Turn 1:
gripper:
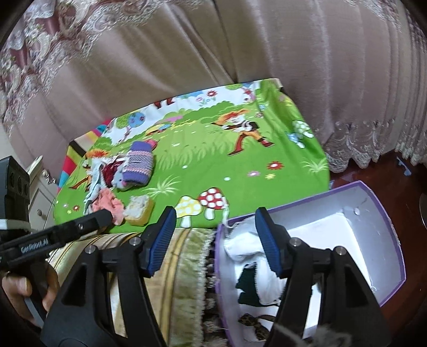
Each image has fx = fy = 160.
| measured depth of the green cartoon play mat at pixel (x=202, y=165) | 395 millimeters. |
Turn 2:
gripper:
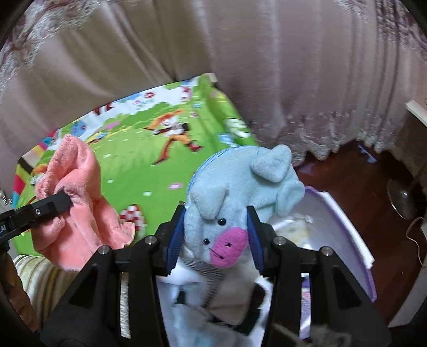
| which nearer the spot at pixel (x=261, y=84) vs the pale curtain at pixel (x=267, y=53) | The pale curtain at pixel (x=267, y=53). |
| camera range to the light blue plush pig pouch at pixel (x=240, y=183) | 116 millimeters. |
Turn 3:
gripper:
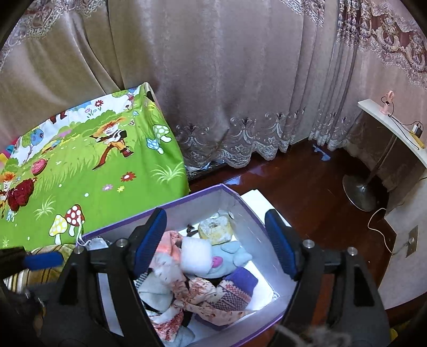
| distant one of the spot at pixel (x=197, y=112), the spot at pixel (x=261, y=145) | The spot at pixel (x=261, y=145). |
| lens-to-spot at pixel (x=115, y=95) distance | 587 millimeters. |
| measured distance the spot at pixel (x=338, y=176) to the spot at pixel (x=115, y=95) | 1698 millimeters. |
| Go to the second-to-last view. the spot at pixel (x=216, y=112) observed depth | 396 millimeters. |
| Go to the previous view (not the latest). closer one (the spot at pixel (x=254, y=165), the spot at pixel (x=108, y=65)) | The spot at pixel (x=254, y=165). |
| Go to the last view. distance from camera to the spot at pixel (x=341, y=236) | 777 millimeters. |
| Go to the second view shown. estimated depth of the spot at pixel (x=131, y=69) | 509 millimeters. |
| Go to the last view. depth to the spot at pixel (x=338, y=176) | 1164 millimeters. |
